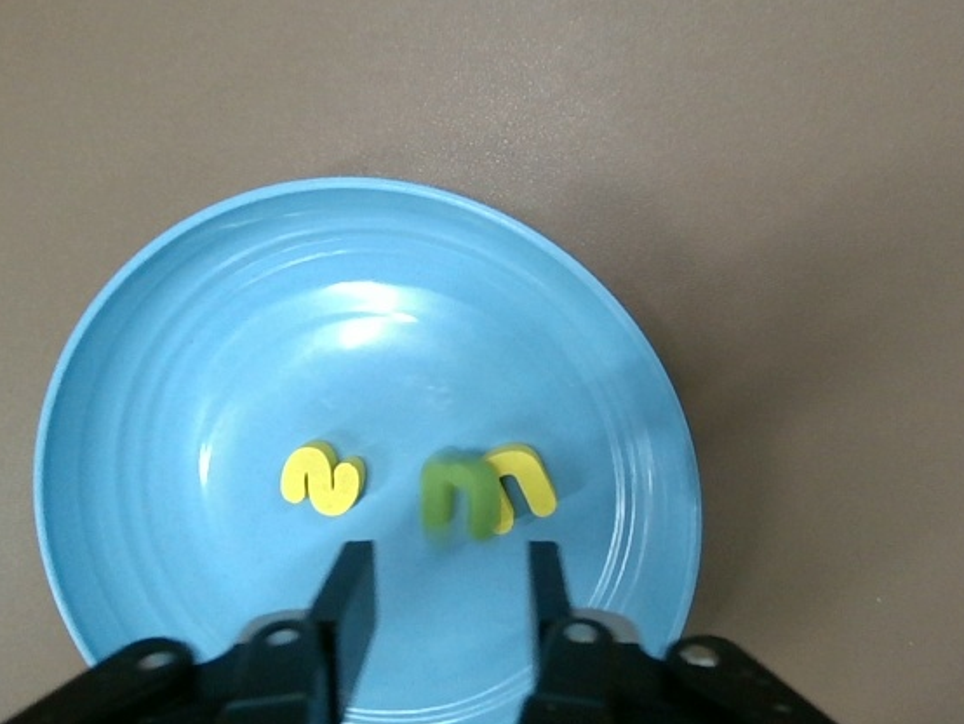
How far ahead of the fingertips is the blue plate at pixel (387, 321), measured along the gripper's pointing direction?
48 millimeters or so.
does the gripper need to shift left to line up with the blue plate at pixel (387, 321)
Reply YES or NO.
YES.
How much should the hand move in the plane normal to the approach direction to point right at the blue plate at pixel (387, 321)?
Shift 22 millimeters left and 59 millimeters up.
